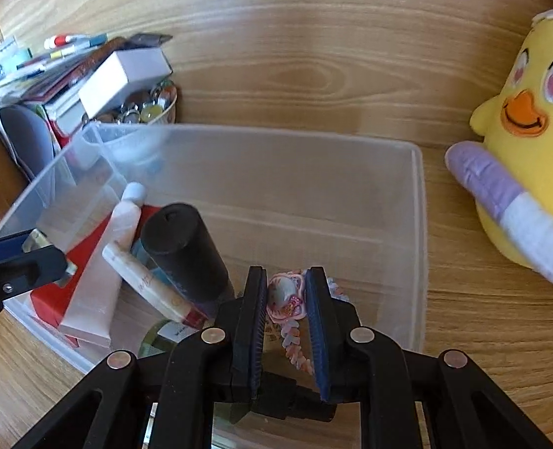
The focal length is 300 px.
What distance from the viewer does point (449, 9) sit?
0.542 feet

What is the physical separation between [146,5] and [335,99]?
0.716 feet

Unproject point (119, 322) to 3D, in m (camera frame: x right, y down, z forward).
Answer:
(-0.109, 0.070, 0.185)

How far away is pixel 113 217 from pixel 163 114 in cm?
10.8

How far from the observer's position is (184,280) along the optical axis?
11.9cm

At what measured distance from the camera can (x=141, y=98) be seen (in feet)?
0.866

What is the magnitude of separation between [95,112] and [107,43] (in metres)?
0.071

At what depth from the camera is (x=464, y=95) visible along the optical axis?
0.216m

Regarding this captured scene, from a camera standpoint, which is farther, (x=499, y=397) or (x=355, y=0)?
(x=355, y=0)

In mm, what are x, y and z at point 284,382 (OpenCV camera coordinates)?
(4, 73, 128)

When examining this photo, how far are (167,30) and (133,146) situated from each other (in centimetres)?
13.3

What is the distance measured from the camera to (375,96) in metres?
0.249

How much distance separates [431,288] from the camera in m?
0.177

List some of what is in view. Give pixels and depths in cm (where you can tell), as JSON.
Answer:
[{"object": "cream tube", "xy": [145, 280], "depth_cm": 16.7}, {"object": "dark purple bottle", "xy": [185, 255], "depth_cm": 10.9}, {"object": "clear plastic bin", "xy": [259, 132]}, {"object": "pastel braided band", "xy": [288, 305]}]

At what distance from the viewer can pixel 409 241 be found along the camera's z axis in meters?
0.130

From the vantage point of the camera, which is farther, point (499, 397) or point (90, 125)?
point (90, 125)

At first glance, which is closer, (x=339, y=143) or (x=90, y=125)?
(x=339, y=143)

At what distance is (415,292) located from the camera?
103 mm
